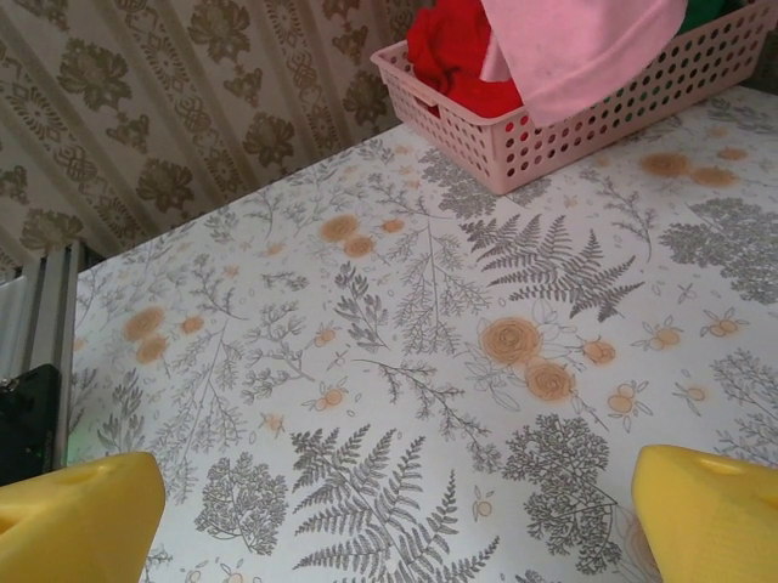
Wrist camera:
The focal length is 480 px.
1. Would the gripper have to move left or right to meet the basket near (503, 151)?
Right
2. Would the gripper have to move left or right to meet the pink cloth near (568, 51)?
Right
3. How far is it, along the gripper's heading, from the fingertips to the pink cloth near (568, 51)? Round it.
Approximately 21 centimeters
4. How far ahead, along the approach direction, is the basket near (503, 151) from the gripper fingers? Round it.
Approximately 35 centimeters
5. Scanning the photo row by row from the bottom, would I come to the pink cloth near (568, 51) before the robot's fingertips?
No
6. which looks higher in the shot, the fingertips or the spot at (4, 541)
The fingertips
